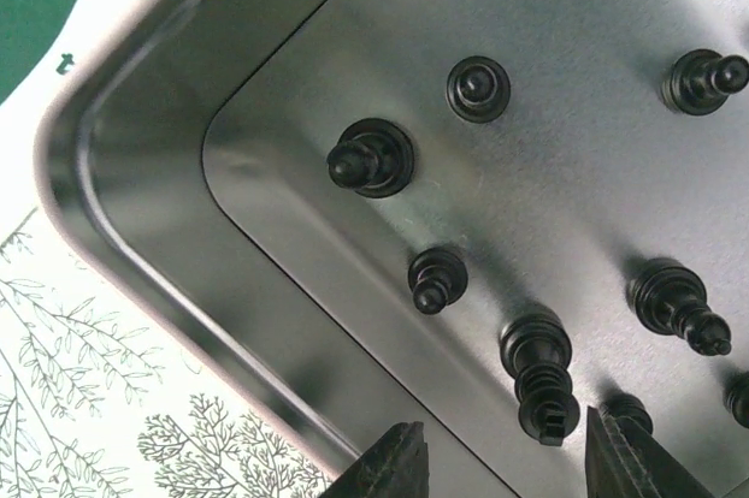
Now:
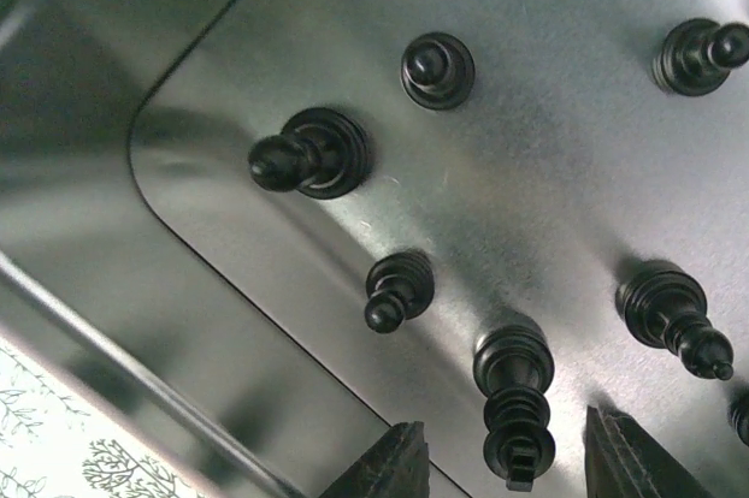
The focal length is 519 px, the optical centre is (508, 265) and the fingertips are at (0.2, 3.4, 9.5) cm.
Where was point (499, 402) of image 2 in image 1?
[529, 375]
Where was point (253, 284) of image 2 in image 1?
[300, 271]
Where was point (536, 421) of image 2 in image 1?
[563, 389]
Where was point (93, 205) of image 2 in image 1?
[176, 199]
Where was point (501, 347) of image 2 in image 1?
[526, 331]
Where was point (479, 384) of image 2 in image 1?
[505, 363]
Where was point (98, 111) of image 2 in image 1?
[181, 118]
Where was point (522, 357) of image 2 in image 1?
[544, 340]
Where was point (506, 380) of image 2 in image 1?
[531, 359]
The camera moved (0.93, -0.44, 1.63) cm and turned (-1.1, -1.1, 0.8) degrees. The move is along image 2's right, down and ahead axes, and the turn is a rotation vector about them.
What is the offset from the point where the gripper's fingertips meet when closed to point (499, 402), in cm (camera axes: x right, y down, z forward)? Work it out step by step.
Same point in image 1: (529, 375)
Lens distortion: small
With the camera's turn undone = (529, 375) rotated by (1.1, 1.1, -0.8) degrees = (540, 364)
Parallax in x = 540 - 499 = 41 px
Pixels from centre = 540 - 508 = 32 px
Depth = (focal length * move right - pixels from centre * move ahead) / parallax = (519 * 0.93 - 32 * 1.63) / 41 = (482.67 - 52.16) / 41 = 430.51 / 41 = 10.5 cm
Right of the camera = (x - centre x) * depth / focal length = (499 - 508) * 10.5 / 519 = -0.2 cm
Down from the camera = (y - centre y) * depth / focal length = (402 - 265) * 10.5 / 519 = 2.8 cm
Offset = (right, down, depth) - fingertips = (-0.2, 2.8, 10.5) - (0.2, 3.4, 9.5) = (-0.4, -0.6, 1.0) cm
Between the fingers? maybe
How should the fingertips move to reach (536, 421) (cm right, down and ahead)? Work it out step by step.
Same point in image 1: (563, 389)
Lens distortion: small
With the camera's turn undone = (563, 389) rotated by (1.1, 1.1, -0.8) degrees = (574, 378)
Parallax in y = 378 - 421 = -43 px
Pixels from centre = 378 - 265 = 113 px
Depth = (focal length * move down - pixels from centre * move ahead) / parallax = (519 * (-0.44) - 113 * 1.63) / (-43) = (-228.36 - 184.19) / (-43) = -412.55 / (-43) = 9.6 cm
Right of the camera = (x - centre x) * depth / focal length = (536 - 508) * 9.6 / 519 = 0.5 cm
Down from the camera = (y - centre y) * depth / focal length = (421 - 265) * 9.6 / 519 = 2.9 cm
Offset = (right, down, depth) - fingertips = (0.5, 2.9, 9.6) - (0.2, 3.4, 9.5) = (0.3, -0.5, 0.1) cm
Between the fingers? yes
